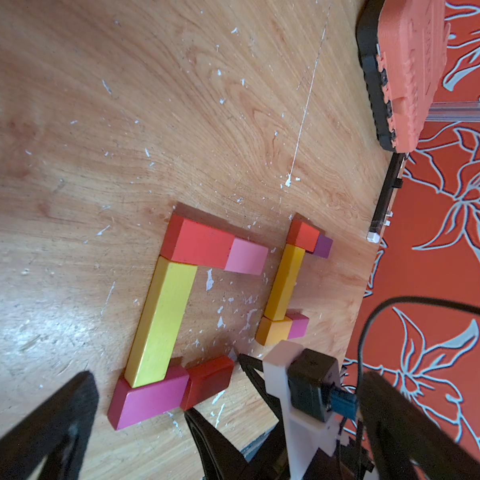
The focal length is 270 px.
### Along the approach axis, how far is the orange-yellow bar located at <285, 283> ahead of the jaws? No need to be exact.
21 centimetres

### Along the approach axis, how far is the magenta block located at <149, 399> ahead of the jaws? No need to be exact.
7 centimetres

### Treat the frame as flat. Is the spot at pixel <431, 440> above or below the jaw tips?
Below

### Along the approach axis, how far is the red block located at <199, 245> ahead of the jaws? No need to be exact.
12 centimetres

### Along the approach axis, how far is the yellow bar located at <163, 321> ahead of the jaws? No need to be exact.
9 centimetres

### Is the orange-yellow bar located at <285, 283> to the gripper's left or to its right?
Right

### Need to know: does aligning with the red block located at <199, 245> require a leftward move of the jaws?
Yes

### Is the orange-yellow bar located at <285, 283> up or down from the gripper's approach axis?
Down

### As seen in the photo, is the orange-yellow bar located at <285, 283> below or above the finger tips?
Above

